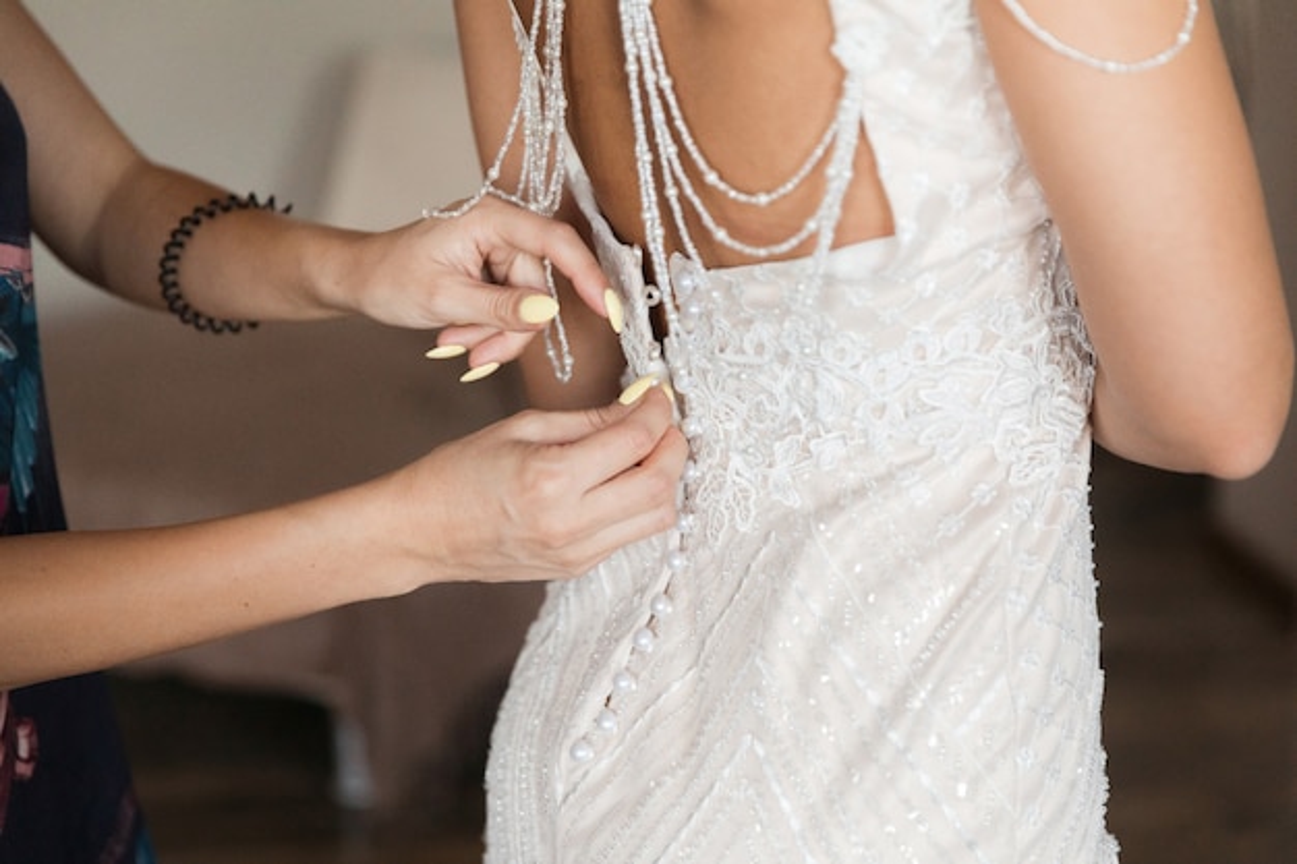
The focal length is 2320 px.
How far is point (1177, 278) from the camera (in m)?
0.703
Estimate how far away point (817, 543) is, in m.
0.784
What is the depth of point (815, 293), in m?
0.761
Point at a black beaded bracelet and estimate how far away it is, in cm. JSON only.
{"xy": [179, 249], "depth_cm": 101.4}
